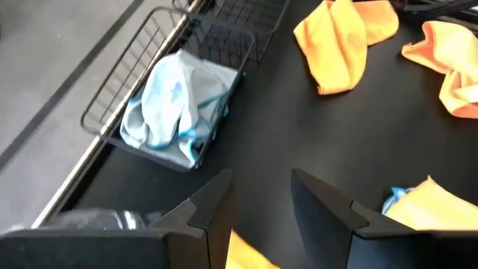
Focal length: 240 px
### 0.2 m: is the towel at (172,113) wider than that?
nope

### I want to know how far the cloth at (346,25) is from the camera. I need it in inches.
Somewhere near 21.3 in.

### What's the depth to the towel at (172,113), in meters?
Approximately 0.461 m.

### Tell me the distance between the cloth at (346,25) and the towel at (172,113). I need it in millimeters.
That's roughly 429 mm.

